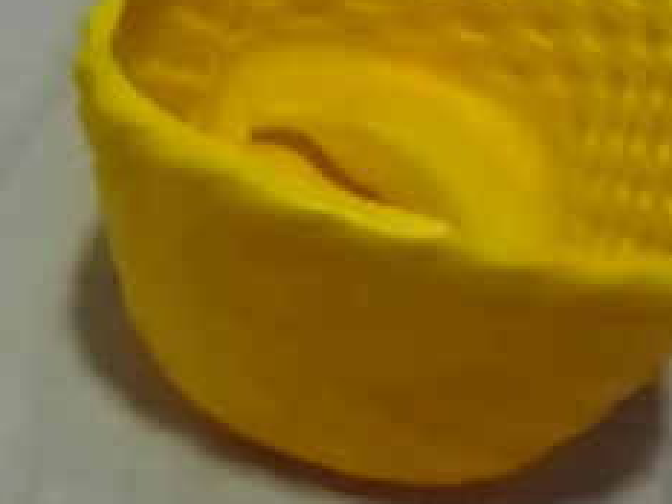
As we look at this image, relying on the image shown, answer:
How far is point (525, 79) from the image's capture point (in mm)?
427

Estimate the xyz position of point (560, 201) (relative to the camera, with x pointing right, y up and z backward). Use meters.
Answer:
(0.081, 0.019, -0.401)

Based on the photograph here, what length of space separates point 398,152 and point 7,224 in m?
0.143

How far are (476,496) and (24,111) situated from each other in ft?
0.667

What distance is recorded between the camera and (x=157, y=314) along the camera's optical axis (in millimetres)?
278

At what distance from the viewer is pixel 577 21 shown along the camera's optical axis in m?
0.407

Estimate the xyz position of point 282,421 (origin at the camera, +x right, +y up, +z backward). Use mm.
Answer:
(-14, -42, -280)

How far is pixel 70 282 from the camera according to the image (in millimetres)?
334

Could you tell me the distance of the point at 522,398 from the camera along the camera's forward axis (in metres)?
0.261

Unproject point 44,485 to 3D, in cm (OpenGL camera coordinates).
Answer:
(-7.7, -6.0, -28.4)

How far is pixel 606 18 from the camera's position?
0.400 meters

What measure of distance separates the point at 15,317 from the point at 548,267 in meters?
0.167

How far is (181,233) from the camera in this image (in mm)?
245

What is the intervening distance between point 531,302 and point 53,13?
0.265m

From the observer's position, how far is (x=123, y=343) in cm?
32.2

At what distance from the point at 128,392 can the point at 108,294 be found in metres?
0.037

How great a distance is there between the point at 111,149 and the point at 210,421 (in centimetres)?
9.7

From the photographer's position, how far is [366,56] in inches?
17.15
